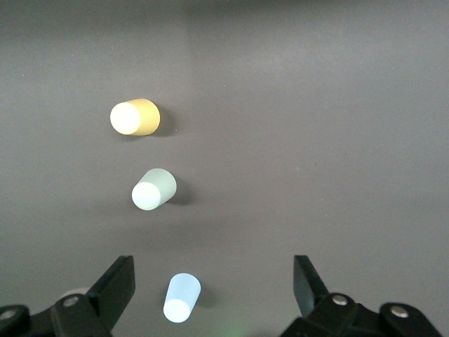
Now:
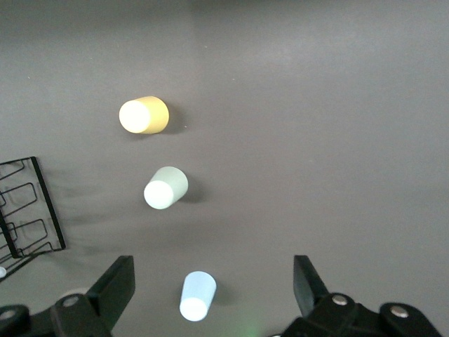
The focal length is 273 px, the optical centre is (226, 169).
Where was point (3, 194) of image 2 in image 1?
out of view
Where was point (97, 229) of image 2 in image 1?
[85, 228]
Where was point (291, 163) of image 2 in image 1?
[278, 170]
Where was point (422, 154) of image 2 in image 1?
[406, 166]
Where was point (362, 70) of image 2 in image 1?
[350, 82]
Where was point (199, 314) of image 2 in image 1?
[182, 316]
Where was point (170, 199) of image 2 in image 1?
[157, 201]
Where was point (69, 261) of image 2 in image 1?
[55, 259]
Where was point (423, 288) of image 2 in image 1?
[403, 297]
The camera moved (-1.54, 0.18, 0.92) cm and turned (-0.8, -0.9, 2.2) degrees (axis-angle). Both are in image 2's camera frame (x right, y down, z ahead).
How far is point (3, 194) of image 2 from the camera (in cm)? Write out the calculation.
In image 1: out of view, so can't triangulate
Depth by eye ≈ 61.9 cm
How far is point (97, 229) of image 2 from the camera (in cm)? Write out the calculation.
In image 1: (85, 228)
Lens distortion: small
With the camera's turn undone = (85, 228) rotated by (0.8, 0.9, -2.2) degrees = (93, 229)
Parallax in x = 93 - 97 = -4 px, too small to triangulate
Depth by eye ≈ 62.7 cm
